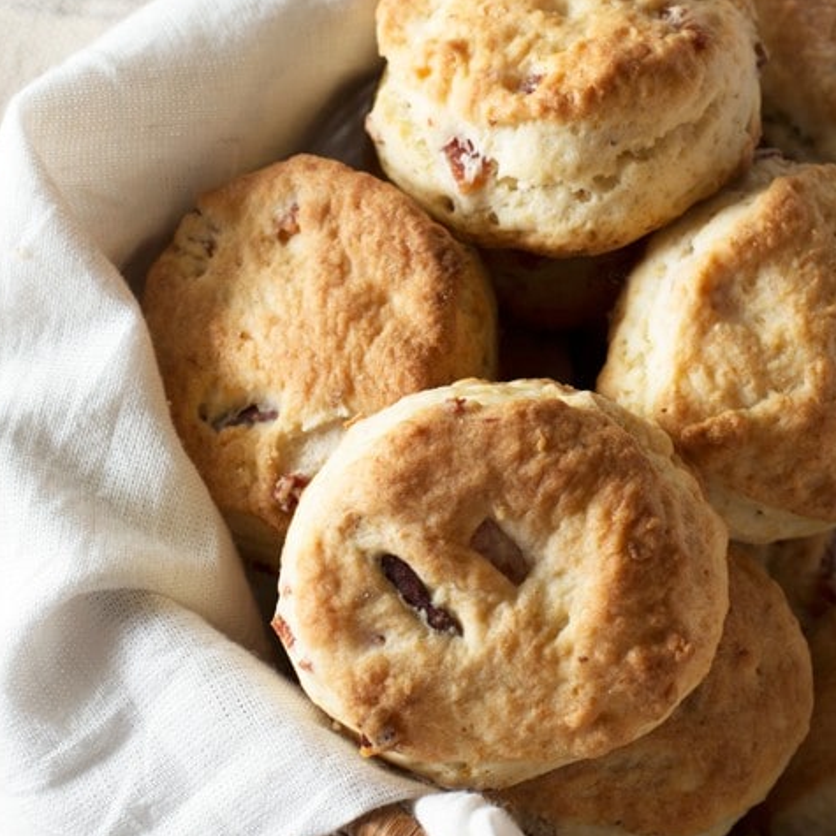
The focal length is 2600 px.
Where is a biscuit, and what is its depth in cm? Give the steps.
Location: (502, 581)
Endpoints: (277, 613), (724, 550)
Size in pixels = sqrt((724 - 277)^2 + (613 - 550)^2) = 451 px
True size: about 6.2 cm
Distance = focal length * true size / size in pixels = 2600 * 6.2 / 451 = 35.7 cm
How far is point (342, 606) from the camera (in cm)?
35.5
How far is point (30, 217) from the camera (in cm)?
39.0
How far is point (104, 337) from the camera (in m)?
0.38
